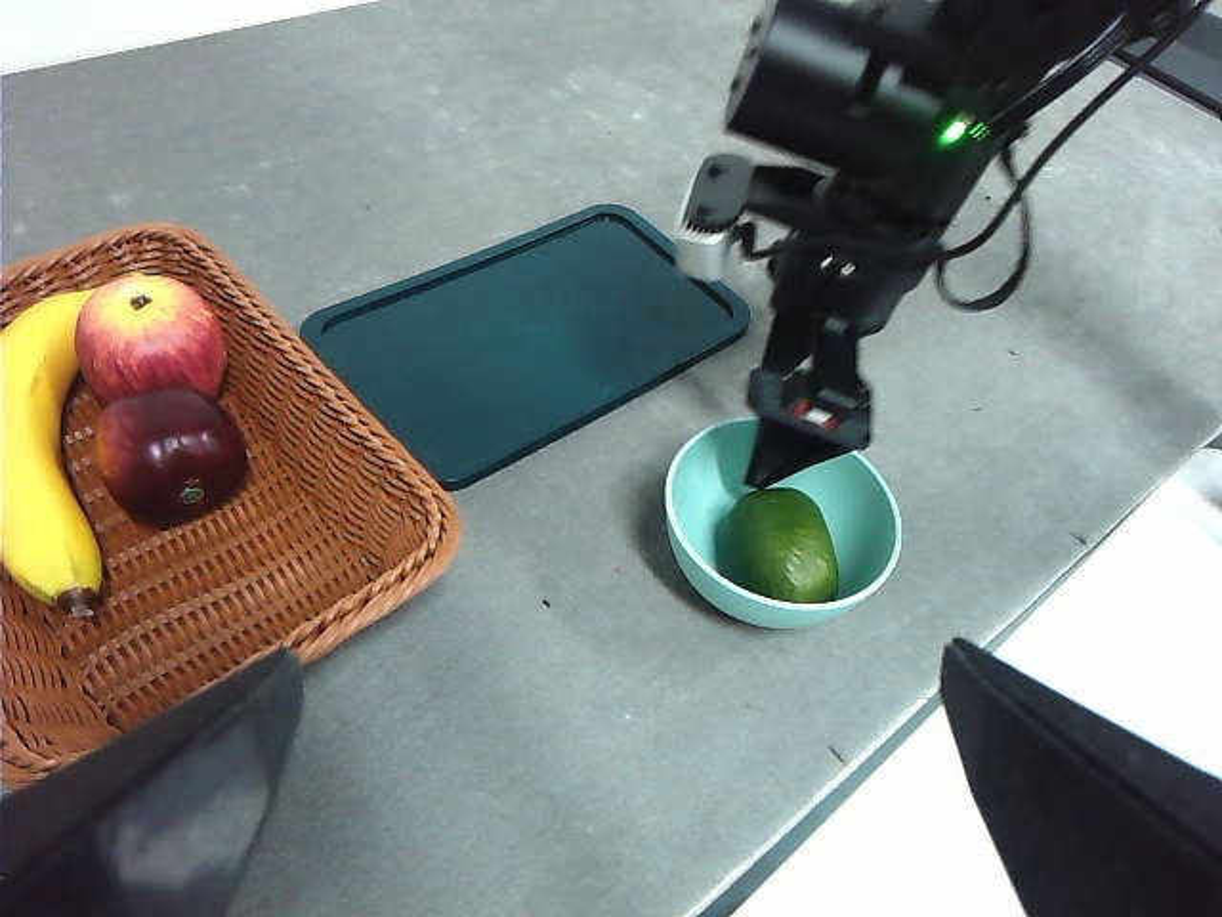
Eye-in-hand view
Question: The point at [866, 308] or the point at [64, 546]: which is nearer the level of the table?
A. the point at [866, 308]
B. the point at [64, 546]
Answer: B

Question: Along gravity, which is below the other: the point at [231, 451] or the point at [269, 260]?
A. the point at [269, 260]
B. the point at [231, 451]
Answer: A

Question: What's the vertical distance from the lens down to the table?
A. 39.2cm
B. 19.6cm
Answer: A

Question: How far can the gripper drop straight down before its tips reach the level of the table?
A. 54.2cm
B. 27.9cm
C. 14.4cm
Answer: B

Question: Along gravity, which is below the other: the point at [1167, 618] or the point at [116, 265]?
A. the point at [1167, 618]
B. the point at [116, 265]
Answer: A

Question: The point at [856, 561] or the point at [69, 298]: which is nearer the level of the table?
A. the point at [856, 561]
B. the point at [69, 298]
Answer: A

